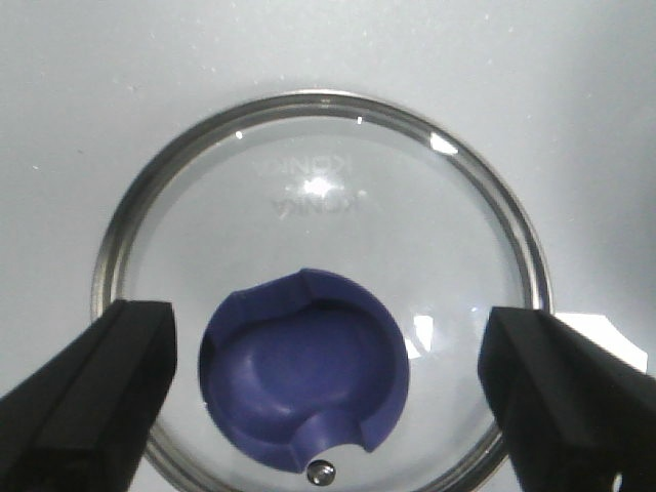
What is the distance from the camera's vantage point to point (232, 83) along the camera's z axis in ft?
0.635

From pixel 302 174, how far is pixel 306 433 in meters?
0.095

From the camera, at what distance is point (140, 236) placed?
0.202 meters

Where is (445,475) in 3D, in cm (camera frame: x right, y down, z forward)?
(4.5, 9.8, 19.7)

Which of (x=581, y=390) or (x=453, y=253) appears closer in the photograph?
(x=581, y=390)

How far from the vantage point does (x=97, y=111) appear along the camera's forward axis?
199 mm

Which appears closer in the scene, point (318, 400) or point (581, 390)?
point (581, 390)

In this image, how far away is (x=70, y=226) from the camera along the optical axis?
0.669 feet

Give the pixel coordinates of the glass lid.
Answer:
(319,278)

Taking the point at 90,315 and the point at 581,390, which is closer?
the point at 581,390

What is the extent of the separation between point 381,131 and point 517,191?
2.18 inches

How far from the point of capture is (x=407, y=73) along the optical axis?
18.8cm

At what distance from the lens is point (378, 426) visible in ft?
0.459

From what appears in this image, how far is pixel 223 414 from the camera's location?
14.3 centimetres

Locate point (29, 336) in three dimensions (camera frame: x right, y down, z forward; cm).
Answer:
(-12.4, 4.7, 21.0)

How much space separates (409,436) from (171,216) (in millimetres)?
129

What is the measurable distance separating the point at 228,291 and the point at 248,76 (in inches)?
3.33

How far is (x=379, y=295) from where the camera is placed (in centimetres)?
19.7
